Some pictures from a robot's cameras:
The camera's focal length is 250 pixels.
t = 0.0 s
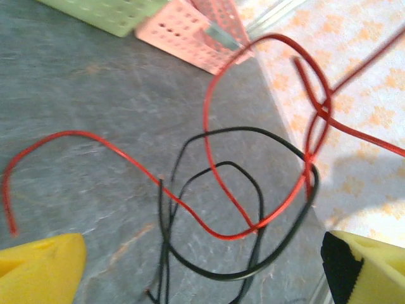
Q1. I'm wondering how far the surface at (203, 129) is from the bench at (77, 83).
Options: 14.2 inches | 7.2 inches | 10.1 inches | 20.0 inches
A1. 7.2 inches

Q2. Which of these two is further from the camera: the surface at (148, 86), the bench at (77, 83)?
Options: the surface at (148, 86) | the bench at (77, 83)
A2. the surface at (148, 86)

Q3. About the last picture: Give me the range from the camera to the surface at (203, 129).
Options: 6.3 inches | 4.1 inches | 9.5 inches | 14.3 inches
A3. 14.3 inches

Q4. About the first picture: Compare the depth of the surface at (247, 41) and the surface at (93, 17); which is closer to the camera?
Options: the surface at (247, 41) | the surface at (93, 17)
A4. the surface at (93, 17)

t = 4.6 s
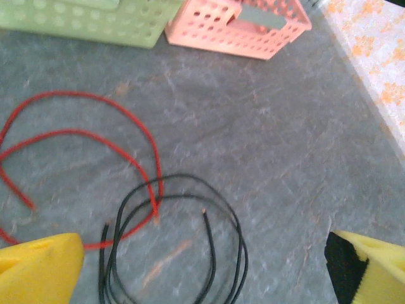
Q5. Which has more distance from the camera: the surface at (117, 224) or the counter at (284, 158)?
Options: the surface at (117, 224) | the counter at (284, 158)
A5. the counter at (284, 158)

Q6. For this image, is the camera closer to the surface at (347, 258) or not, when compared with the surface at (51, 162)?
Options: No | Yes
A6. Yes

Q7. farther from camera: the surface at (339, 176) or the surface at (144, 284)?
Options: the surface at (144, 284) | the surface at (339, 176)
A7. the surface at (339, 176)

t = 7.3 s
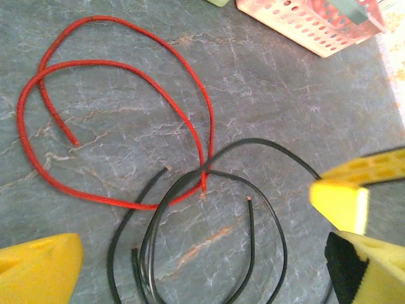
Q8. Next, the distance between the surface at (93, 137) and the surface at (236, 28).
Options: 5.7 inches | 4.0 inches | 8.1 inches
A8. 8.1 inches

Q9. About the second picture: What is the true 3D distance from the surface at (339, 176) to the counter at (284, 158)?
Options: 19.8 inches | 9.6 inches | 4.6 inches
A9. 4.6 inches

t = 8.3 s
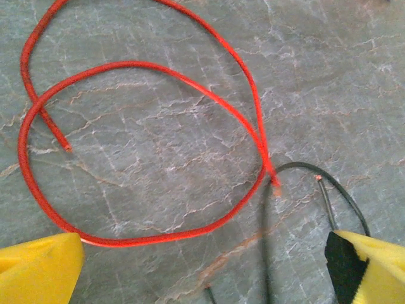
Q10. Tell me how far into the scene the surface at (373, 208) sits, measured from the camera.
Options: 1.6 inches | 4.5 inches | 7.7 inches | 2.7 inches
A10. 7.7 inches

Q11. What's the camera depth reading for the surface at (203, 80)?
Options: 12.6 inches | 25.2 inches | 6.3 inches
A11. 6.3 inches

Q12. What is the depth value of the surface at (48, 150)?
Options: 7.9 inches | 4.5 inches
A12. 4.5 inches

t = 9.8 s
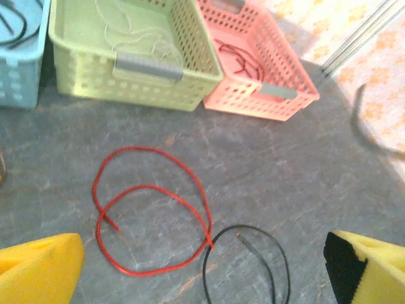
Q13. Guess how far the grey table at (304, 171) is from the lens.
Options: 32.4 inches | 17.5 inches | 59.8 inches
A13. 17.5 inches

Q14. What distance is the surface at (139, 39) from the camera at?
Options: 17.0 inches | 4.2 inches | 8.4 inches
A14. 17.0 inches

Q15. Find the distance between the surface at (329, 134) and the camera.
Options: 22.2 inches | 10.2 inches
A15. 22.2 inches

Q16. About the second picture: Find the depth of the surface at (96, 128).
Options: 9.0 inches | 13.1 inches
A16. 9.0 inches

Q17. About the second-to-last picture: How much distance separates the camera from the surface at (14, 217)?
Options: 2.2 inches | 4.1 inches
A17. 4.1 inches

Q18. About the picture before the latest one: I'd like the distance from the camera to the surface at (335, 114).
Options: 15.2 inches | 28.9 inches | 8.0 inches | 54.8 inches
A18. 8.0 inches

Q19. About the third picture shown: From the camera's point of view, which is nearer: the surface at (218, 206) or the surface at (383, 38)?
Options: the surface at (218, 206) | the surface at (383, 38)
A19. the surface at (218, 206)

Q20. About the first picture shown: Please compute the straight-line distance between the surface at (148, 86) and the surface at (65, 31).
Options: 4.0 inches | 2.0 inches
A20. 4.0 inches

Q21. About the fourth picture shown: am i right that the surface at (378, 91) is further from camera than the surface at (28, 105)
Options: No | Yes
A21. Yes

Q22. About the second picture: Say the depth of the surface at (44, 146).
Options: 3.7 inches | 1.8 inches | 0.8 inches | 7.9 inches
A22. 7.9 inches

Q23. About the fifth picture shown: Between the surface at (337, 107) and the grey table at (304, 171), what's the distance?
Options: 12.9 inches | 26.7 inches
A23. 12.9 inches

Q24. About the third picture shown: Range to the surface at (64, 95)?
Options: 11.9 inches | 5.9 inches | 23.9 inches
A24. 5.9 inches

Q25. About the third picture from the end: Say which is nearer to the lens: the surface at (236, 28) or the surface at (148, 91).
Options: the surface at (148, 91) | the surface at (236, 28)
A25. the surface at (148, 91)

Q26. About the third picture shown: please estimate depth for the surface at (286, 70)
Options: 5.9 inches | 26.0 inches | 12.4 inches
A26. 12.4 inches

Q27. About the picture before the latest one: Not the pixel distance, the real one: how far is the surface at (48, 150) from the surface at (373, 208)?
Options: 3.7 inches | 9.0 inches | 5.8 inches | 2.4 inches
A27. 9.0 inches

